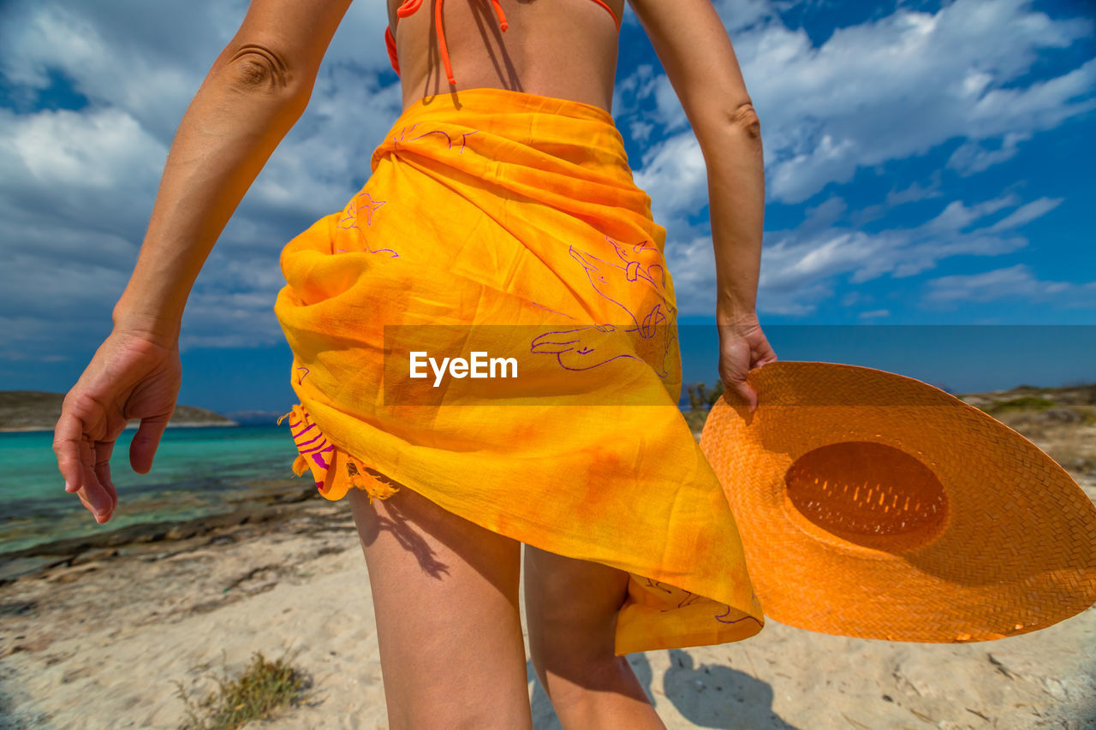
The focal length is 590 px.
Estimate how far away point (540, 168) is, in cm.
70.9
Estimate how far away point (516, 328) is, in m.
0.610
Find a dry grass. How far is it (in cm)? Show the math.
Location: (245, 696)
Edges: (181, 726), (300, 674)
Apparent size = √((300 − 181)² + (726 − 674)²) = 130 px
Physical size ≈ 34.4 cm
Depth = focal length × physical size / apparent size = 590 × 34.4 / 130 = 156.1 cm
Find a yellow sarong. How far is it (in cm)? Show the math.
Location: (541, 303)
Edges: (379, 145), (704, 644)
Apparent size = √((704 − 379)² + (644 − 145)²) = 596 px
Physical size ≈ 63.2 cm
Depth = focal length × physical size / apparent size = 590 × 63.2 / 596 = 62.6 cm
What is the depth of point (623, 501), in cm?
58.9
